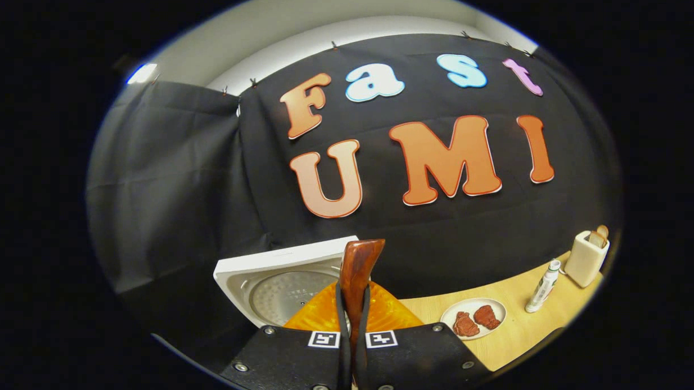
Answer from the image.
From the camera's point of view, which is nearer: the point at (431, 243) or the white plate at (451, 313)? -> white plate at (451, 313)
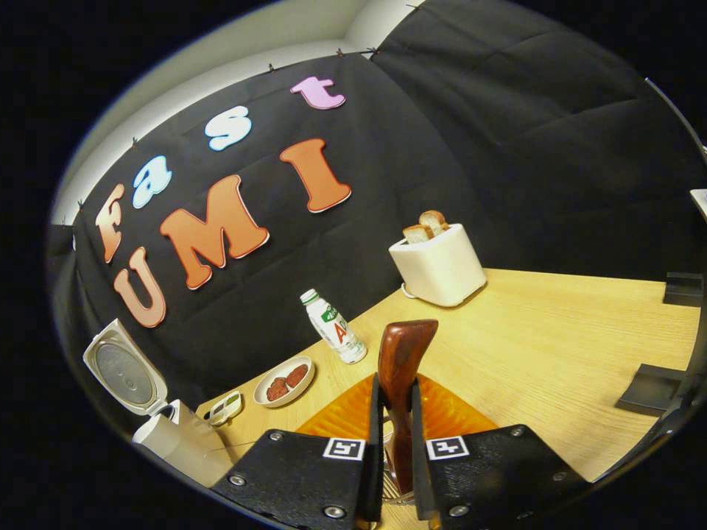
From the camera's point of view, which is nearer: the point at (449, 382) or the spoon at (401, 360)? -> spoon at (401, 360)
